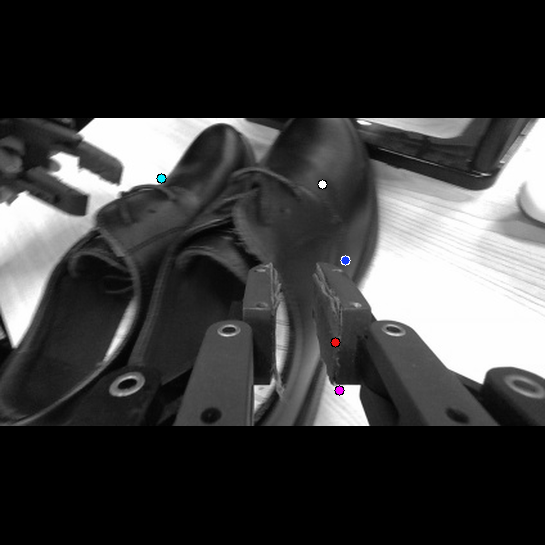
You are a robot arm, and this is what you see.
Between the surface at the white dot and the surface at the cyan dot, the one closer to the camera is the surface at the white dot.
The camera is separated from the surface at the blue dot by 178 mm.
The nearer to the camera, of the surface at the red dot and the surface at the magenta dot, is the surface at the red dot.
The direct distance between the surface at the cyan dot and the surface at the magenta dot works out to 302 mm.
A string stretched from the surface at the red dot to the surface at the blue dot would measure 108 mm.
